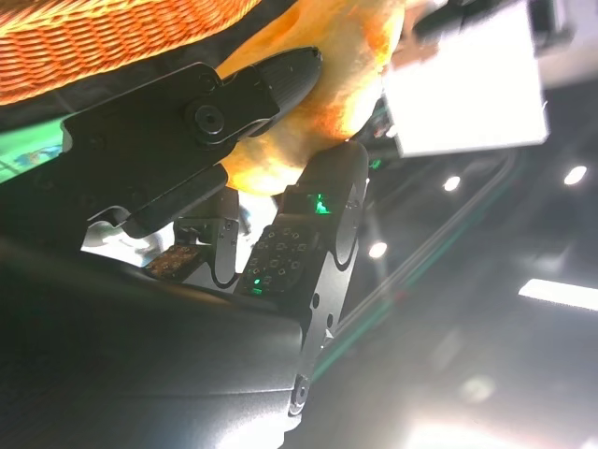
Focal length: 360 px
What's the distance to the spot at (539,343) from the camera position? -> 2.37 m
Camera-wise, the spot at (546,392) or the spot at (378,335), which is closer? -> the spot at (546,392)
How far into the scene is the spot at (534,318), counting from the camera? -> 2.51 m
